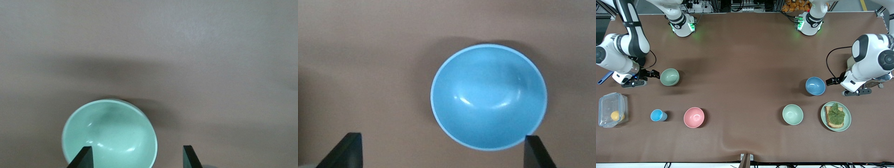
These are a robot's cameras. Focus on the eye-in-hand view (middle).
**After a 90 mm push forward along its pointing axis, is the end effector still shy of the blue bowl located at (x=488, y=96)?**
yes

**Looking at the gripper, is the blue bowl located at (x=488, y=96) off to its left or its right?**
Measured against the claw, the blue bowl located at (x=488, y=96) lies right.

